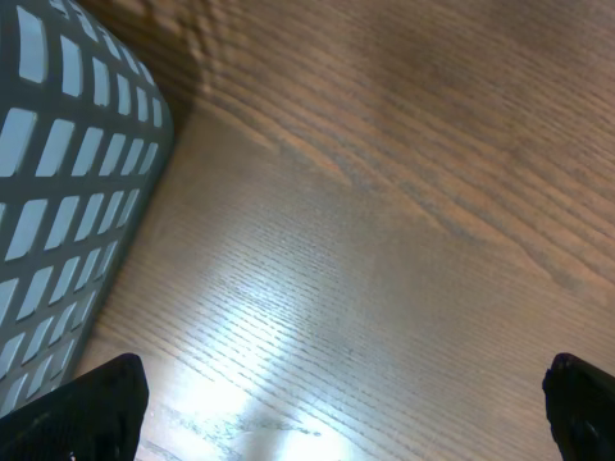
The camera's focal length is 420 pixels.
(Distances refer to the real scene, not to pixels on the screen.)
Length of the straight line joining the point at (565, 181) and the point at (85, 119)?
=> 29.5 cm
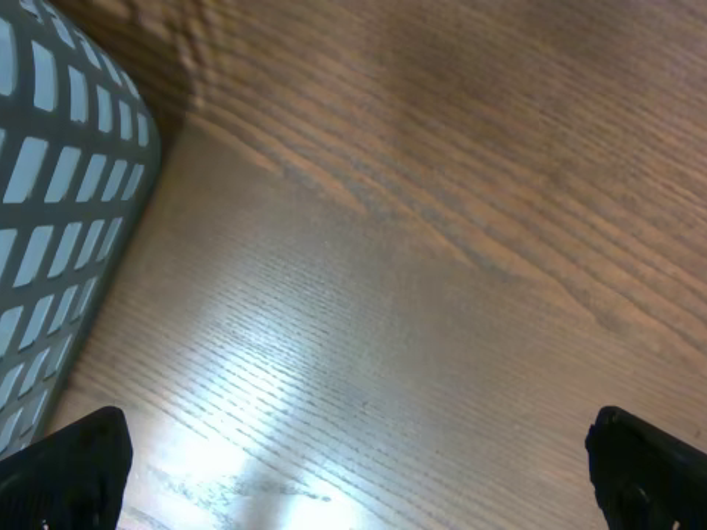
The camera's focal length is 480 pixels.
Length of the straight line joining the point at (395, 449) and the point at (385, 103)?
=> 22.4 cm
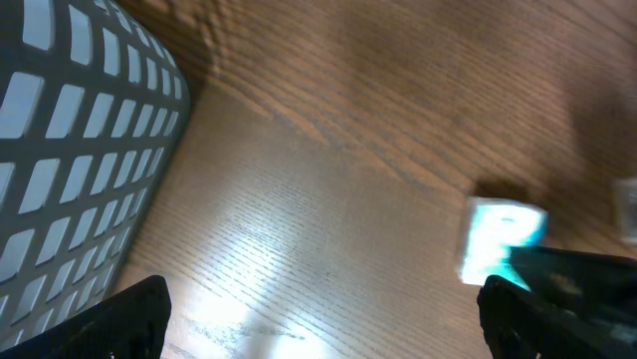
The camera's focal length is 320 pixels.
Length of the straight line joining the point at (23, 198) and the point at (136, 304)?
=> 9.9 cm
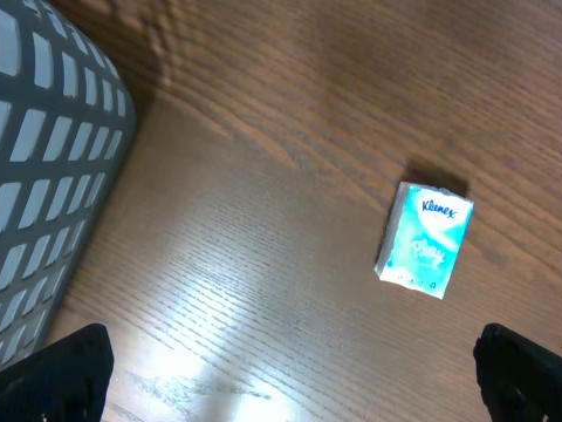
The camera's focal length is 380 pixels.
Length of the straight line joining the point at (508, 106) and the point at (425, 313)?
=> 17.6 cm
